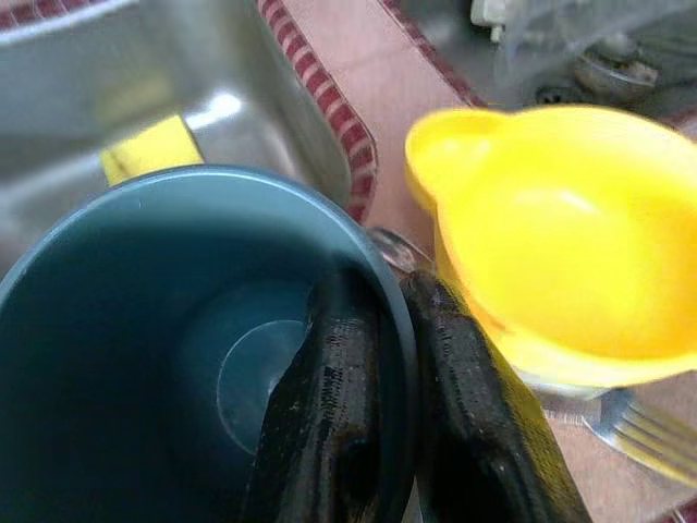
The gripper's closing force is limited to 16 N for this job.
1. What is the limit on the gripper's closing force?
16 N
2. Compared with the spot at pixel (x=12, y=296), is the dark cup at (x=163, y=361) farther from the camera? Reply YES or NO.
YES
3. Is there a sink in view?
Yes, there is a metal sink in view.
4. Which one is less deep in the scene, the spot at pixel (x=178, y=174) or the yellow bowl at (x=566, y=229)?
That's the spot at pixel (x=178, y=174).
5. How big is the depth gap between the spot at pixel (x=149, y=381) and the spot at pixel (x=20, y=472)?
39 mm behind.
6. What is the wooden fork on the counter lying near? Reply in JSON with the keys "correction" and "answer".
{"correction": "The fork looks like metal, not wood.", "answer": "It is lying near the yellow container."}
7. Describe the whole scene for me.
A dark gripper is holding the rim of a blue-green cup over a tiled kitchen counter. A bright yellow container and some metal cutlery are on the counter to the right. Behind the cup is a metal sink with a yellow sponge-like block in it, edged with dark red tiles.
